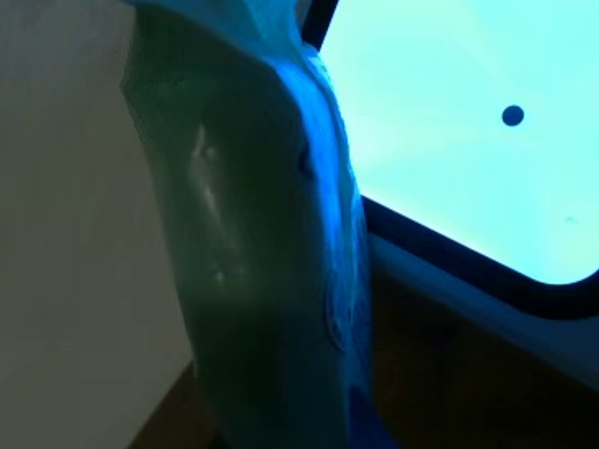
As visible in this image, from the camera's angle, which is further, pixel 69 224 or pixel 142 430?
pixel 142 430

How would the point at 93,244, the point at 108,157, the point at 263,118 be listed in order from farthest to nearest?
the point at 93,244 → the point at 108,157 → the point at 263,118

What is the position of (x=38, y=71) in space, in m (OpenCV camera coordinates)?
(-0.078, -0.046, 0.156)

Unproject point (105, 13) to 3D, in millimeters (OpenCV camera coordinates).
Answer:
(-57, -62, 155)

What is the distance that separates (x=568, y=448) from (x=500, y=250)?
9.1 centimetres

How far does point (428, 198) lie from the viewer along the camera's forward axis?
113mm

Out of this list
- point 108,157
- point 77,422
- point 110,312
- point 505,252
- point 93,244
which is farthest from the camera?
point 77,422

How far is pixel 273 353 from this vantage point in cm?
6.4

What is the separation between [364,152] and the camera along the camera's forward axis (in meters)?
0.119

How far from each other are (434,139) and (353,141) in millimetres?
18

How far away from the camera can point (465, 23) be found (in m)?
0.110

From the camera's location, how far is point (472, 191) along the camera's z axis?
109 millimetres

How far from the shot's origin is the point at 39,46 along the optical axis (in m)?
0.152

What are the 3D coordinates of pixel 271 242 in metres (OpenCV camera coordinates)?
(-0.003, 0.002, 0.062)

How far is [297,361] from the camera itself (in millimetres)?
64

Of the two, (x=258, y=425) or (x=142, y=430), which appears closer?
(x=258, y=425)

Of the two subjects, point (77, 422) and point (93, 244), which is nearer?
point (93, 244)

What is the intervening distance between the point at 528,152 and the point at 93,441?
0.323m

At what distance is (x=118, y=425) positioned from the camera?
332 mm

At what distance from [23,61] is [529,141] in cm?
13.8

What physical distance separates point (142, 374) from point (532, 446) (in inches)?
8.43

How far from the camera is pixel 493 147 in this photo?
10.7cm

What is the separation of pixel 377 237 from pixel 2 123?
0.404 feet
